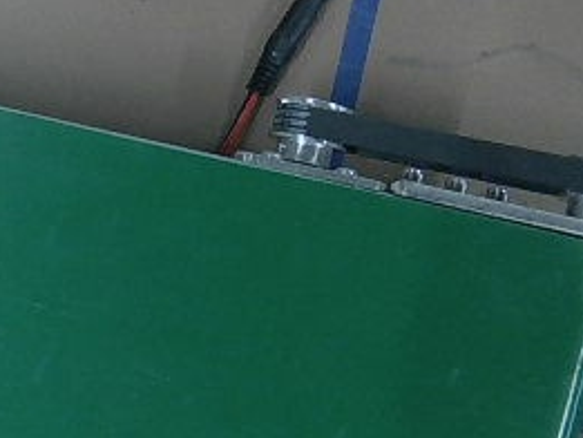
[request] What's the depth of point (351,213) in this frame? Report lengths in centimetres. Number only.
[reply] 33.7
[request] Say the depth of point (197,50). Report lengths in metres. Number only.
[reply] 0.397
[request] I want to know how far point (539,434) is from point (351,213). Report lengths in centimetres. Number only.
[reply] 9.5
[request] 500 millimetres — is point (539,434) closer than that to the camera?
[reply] yes
